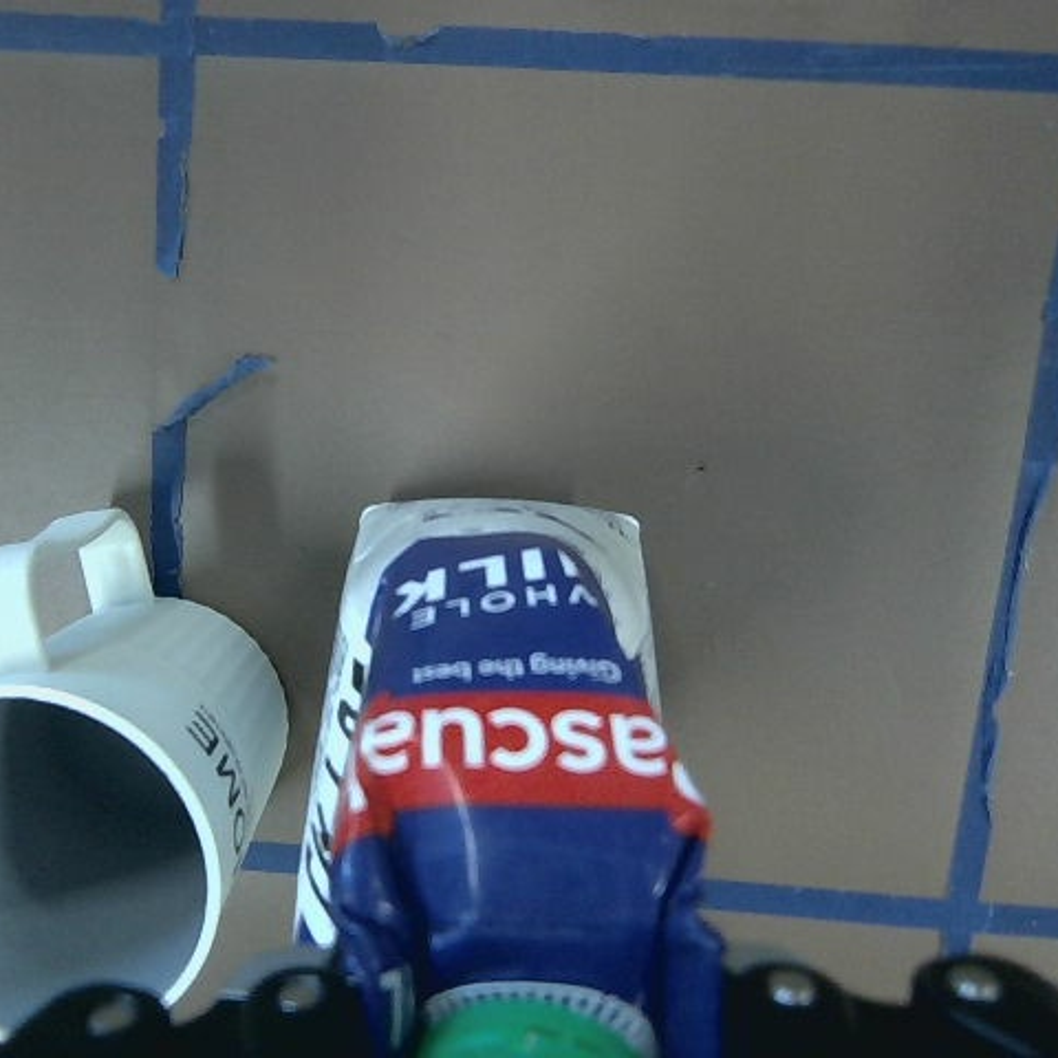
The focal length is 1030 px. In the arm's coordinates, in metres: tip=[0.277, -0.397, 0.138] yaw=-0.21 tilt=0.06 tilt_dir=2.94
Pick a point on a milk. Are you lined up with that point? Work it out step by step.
Milk: pixel (505, 748)
Going straight down, the gripper lands at: (483, 898)
Offset right in the image ~ 0.004 m
Offset up in the image ~ 0.028 m
Image right, in the arm's axes = (cos(yaw), sin(yaw)) = (cos(-0.21), sin(-0.21)) = (0.978, -0.208)
Image up, in the arm's axes = (-sin(yaw), cos(yaw)) = (0.208, 0.978)
Move = offset right * image right + offset up * image up = 0.004 * (0.978, -0.208) + 0.028 * (0.208, 0.978) = (0.010, 0.027) m
Target = tip + move = (0.277, -0.397) + (0.010, 0.027) = (0.287, -0.370) m
Length of the move = sqrt(0.010**2 + 0.027**2) = 0.029 m
Lined up (within 0.02 m)? 0.029 >= 0.02, so no
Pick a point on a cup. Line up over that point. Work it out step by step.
Cup: pixel (60, 851)
Going straight down, the gripper lands at: (483, 898)
Offset right in the image ~ -0.117 m
Offset up in the image ~ -0.042 m (as if seen from straight overhead; perspective puts the point's pixel above the landing spot)
Image right, in the arm's axes = (cos(yaw), sin(yaw)) = (cos(-0.21), sin(-0.21)) = (0.978, -0.208)
Image up, in the arm's axes = (-sin(yaw), cos(yaw)) = (0.208, 0.978)
Move = offset right * image right + offset up * image up = -0.117 * (0.978, -0.208) + (-0.042) * (0.208, 0.978) = (-0.123, -0.017) m
Target = tip + move = (0.277, -0.397) + (-0.123, -0.017) = (0.154, -0.414) m
Length of the move = sqrt((-0.123)**2 + (-0.017)**2) = 0.124 m
Lined up already (within 0.02 m)? 0.124 >= 0.02, so no
